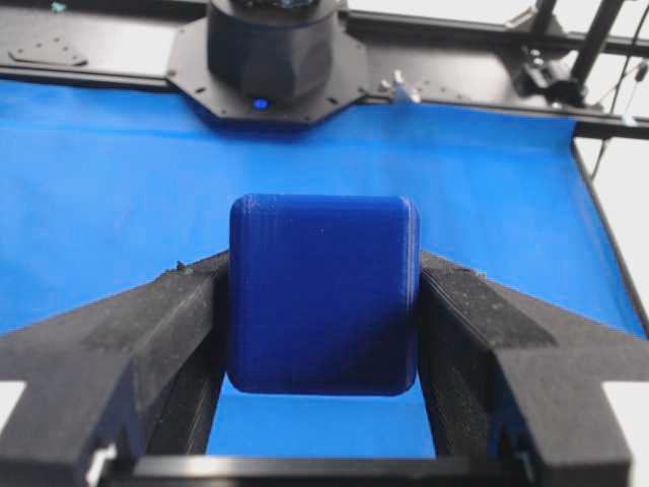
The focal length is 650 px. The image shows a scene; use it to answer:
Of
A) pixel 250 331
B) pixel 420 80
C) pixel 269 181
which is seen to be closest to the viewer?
pixel 250 331

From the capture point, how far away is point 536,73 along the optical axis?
732 millimetres

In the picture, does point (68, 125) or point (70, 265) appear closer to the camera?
point (70, 265)

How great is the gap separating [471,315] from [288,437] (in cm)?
33.2

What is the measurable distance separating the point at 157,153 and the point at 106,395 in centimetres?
51.5

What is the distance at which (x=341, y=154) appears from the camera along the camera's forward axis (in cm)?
60.7

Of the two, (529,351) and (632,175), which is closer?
(529,351)

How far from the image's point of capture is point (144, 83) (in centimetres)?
62.3

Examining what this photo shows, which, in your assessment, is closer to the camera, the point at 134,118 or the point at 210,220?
the point at 210,220

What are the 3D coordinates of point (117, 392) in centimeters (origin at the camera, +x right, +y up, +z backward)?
(-2.7, -2.1, -8.8)

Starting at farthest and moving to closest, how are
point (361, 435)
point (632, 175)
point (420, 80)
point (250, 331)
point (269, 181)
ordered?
point (420, 80)
point (632, 175)
point (269, 181)
point (361, 435)
point (250, 331)

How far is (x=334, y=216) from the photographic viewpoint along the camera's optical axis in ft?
0.426

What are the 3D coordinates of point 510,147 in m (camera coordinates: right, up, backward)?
(0.196, 0.091, -0.641)

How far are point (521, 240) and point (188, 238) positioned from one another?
28.4 centimetres

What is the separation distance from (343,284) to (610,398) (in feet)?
0.187

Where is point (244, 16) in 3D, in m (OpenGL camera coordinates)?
(-0.061, 0.197, -0.571)

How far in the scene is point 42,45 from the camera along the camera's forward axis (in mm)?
676

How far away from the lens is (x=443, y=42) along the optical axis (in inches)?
30.16

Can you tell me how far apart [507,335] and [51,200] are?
1.645 feet

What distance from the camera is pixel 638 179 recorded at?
632 mm

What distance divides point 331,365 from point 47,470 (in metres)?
0.061

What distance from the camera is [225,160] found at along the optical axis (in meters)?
0.584

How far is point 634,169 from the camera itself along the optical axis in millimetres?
640
